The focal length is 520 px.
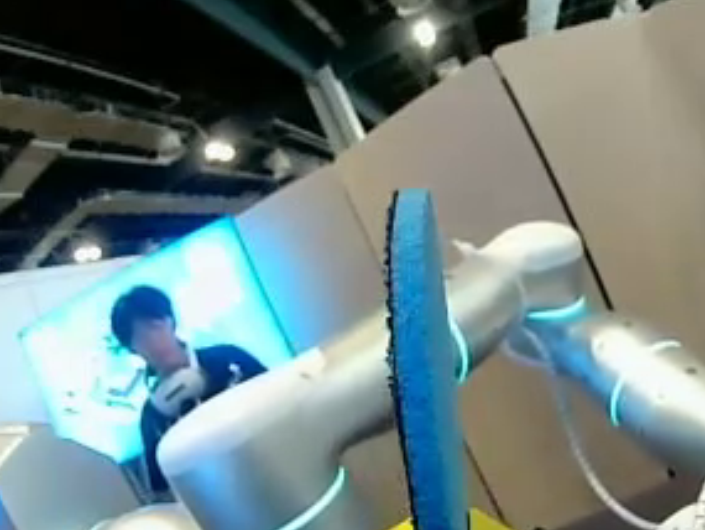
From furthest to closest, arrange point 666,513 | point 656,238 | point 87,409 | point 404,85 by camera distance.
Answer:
point 404,85
point 87,409
point 656,238
point 666,513

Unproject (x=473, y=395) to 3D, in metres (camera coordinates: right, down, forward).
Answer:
(0.461, 0.499, 1.918)

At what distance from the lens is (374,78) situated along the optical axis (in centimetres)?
629.8

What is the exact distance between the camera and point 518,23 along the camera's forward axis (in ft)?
18.518

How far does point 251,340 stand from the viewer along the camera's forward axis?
1914 millimetres

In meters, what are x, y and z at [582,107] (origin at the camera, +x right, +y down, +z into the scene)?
(0.731, -0.537, 1.542)

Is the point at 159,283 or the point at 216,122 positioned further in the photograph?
the point at 216,122

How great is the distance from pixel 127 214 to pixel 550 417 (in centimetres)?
539.8

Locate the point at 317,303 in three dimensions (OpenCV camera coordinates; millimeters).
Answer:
(-143, 154, 2129)

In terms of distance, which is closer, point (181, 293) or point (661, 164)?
point (661, 164)

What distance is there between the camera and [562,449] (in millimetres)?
1717

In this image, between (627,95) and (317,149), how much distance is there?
5184 millimetres

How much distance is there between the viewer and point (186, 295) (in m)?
1.882

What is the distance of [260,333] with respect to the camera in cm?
193.0

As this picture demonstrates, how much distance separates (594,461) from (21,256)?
5653 millimetres

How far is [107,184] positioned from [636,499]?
572.6 cm

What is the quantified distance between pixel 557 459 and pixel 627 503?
996mm

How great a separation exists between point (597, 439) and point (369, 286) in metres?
1.062

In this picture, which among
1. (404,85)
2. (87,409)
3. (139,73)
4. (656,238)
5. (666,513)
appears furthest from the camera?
(404,85)

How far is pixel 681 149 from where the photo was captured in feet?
4.960

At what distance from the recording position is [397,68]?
20.412 ft

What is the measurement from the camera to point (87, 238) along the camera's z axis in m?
5.330

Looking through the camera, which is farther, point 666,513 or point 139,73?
point 139,73
